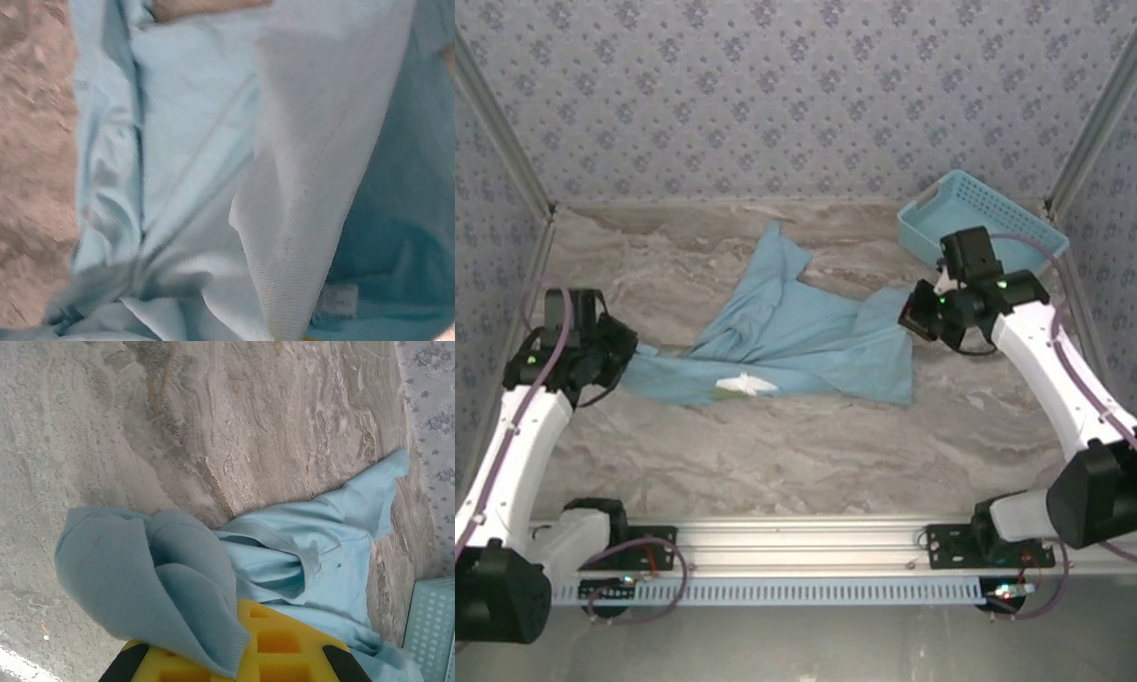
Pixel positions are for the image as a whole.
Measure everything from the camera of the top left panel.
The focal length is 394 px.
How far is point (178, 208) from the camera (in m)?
0.344
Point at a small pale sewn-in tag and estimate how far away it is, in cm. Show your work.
Pixel: (336, 299)
Edge pixels: (333, 285), (336, 317)
Span in the image = √((336 - 333)² + (317 - 285)²) = 32 px
True span ≈ 2.1 cm
Distance = focal length × true span / span in the image = 394 × 2.1 / 32 = 25.9 cm
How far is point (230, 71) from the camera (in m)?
0.302
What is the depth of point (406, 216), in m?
0.245
